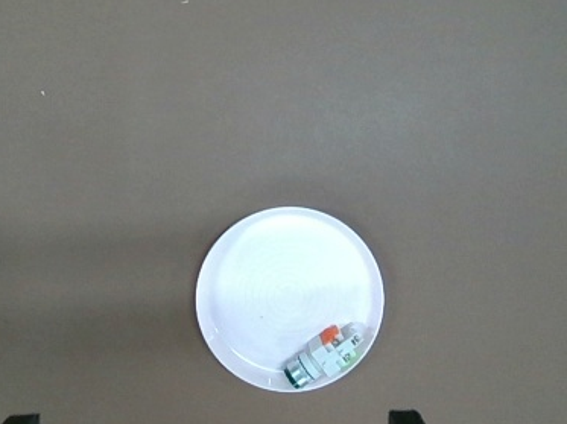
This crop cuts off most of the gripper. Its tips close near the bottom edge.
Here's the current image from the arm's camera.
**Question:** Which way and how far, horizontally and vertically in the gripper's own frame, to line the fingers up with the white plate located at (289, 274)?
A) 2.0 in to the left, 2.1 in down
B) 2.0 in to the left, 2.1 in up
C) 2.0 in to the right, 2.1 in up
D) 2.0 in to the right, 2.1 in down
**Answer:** D

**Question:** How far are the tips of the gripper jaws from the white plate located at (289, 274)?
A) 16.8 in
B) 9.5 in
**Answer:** A

